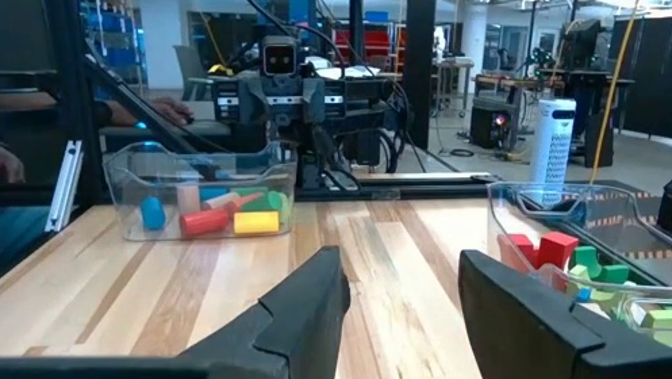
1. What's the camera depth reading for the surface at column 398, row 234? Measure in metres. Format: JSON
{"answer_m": 0.64}
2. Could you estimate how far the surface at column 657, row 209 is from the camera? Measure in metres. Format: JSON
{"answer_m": 3.04}
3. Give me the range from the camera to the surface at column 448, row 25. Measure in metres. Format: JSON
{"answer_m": 5.14}
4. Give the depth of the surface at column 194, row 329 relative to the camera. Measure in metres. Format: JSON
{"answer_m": 0.41}
